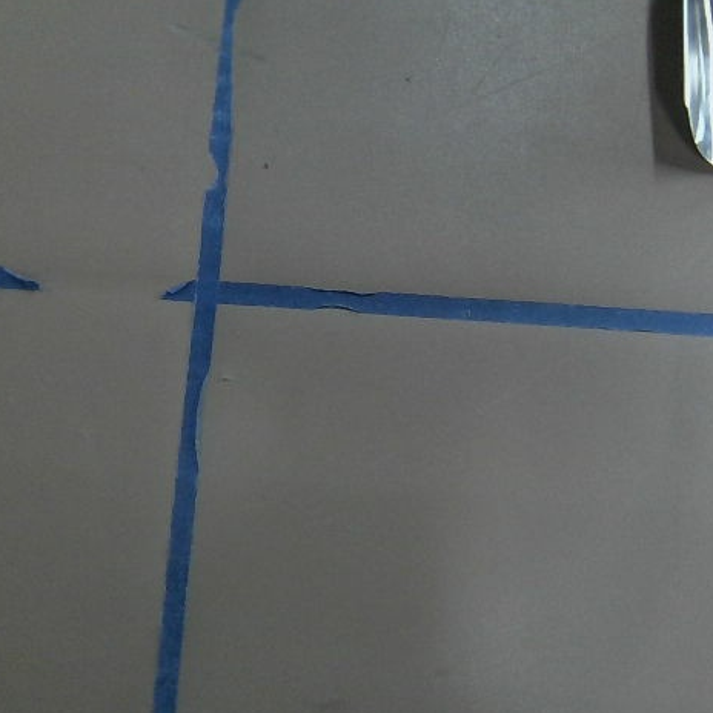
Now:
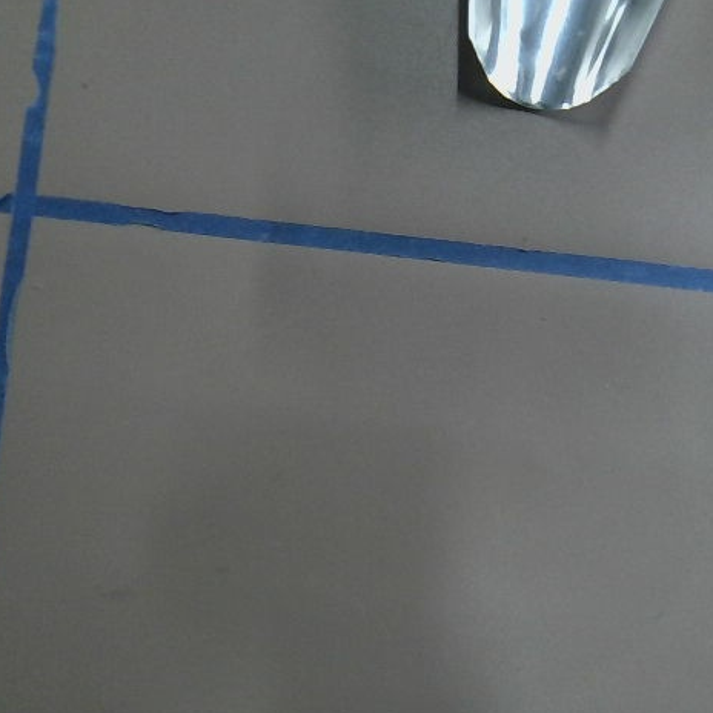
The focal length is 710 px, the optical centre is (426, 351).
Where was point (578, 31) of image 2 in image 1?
out of view
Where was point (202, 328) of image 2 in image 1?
[404, 413]
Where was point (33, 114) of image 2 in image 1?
[212, 198]
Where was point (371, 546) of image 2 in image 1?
[597, 635]
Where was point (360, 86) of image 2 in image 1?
[555, 157]
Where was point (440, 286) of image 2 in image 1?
[651, 358]
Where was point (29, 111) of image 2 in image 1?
[208, 195]
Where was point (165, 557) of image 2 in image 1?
[377, 660]
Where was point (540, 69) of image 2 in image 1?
out of view
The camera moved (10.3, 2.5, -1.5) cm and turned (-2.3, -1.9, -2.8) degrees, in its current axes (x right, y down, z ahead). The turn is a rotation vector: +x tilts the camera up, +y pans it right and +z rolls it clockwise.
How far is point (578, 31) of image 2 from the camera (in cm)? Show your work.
Same point in image 1: out of view, so can't triangulate
Depth by eye ≈ 30.8 cm
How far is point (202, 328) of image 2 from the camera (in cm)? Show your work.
Same point in image 1: (404, 413)
Lens distortion: small
Corrected for the turn = (404, 413) rotated by (2.3, 1.9, 2.8) degrees = (425, 384)
Shift in x = 425 - 202 = 223 px
Pixels from centre = 425 - 426 = -1 px
Depth = (focal length * move right - pixels from centre * move ahead) / shift = (710 * 10.3 - (-1) * (-1.5)) / 223 = (7313 - 1.5) / 223 = 7311.5 / 223 = 32.8 cm
